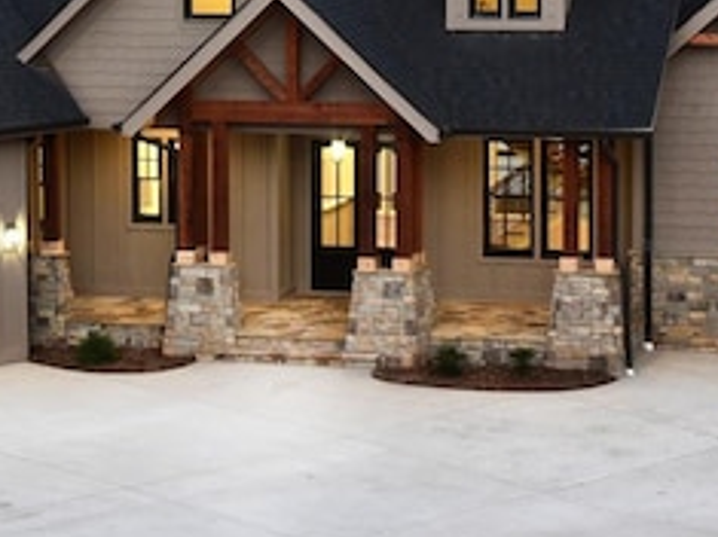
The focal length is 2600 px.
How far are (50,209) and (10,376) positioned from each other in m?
2.43

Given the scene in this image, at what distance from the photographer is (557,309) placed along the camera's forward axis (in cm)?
2644

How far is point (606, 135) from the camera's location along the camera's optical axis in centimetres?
2634

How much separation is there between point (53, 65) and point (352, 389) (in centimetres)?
527

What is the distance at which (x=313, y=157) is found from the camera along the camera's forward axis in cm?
2833

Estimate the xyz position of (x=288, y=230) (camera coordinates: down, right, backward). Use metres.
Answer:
(-0.42, -0.77, -28.50)

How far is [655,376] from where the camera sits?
2628cm

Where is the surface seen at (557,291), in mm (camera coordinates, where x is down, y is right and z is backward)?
(228, 2003, -26493)

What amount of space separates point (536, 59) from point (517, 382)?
3.54m

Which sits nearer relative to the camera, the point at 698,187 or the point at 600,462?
the point at 600,462

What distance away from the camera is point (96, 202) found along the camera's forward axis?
28.9 m

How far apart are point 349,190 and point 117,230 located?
2660 millimetres

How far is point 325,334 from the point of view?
27.1 m

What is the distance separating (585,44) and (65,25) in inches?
219

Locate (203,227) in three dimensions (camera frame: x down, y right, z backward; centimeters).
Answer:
(-43, -163, -2728)

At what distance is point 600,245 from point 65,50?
6.20m

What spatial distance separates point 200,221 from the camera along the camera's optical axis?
2730 centimetres

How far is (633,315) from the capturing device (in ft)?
89.2

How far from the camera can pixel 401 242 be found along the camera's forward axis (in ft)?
87.5
